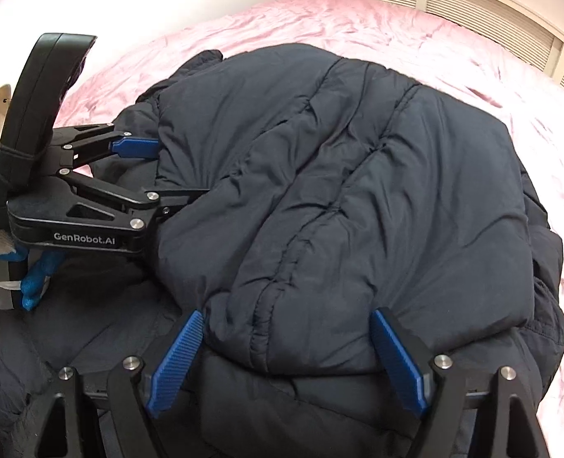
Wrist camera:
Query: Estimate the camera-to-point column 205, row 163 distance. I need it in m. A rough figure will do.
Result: 0.18
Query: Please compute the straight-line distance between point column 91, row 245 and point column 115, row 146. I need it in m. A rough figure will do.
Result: 0.11
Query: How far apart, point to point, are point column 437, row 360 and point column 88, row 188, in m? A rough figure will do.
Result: 0.21
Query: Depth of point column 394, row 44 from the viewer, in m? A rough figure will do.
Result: 0.44
